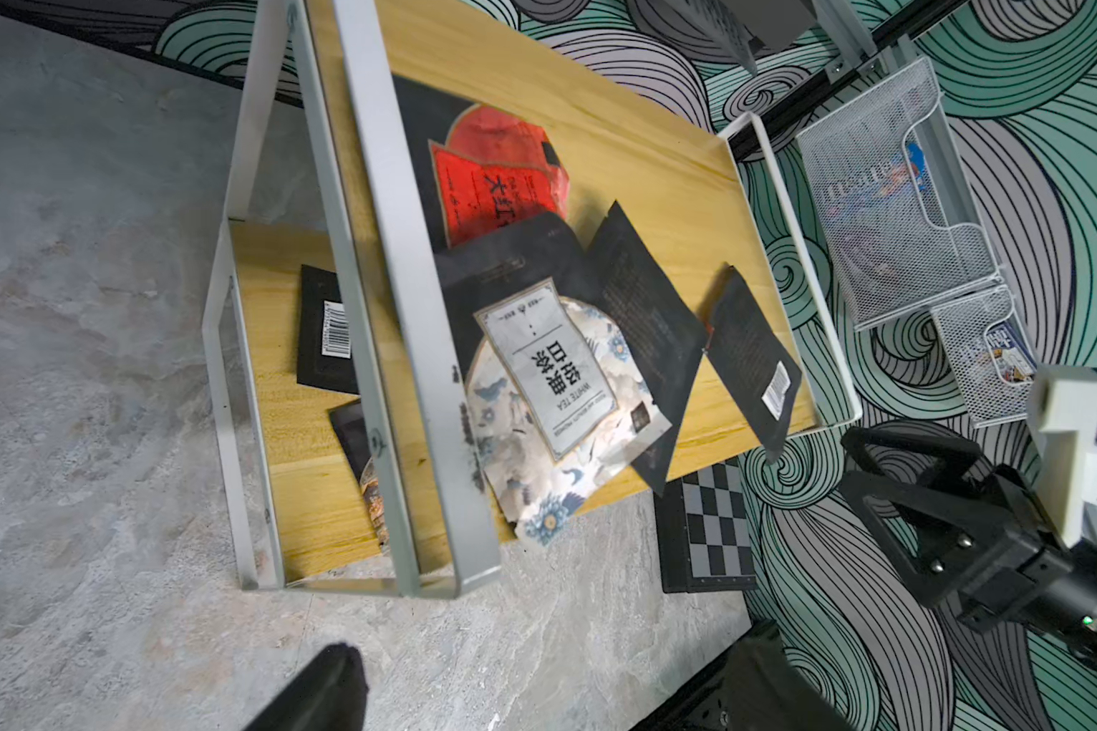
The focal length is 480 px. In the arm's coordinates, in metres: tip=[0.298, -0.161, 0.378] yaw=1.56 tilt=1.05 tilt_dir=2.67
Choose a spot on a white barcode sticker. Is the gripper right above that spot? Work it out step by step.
White barcode sticker: at (329, 332)
Going straight down, the gripper lands at: (242, 634)
Error right in the image ≈ -0.014 m, ignoring height (the point only appears right of the landing spot because of the viewpoint)
Error up in the image ≈ 0.161 m
Image right, in the arm's axes = (cos(yaw), sin(yaw)) = (cos(1.56), sin(1.56)) = (0.011, 1.000)
Image up, in the arm's axes = (-sin(yaw), cos(yaw)) = (-1.000, 0.011)
Move = error right * image right + error up * image up = -0.014 * (0.011, 1.000) + 0.161 * (-1.000, 0.011) = (-0.161, -0.012) m
New position = tip + move = (0.298, -0.161) + (-0.161, -0.012) = (0.137, -0.173) m
Length of the move = sqrt((-0.161)^2 + (-0.012)^2) = 0.161 m
Lined up (within 0.02 m)? 0.161 >= 0.02, so no
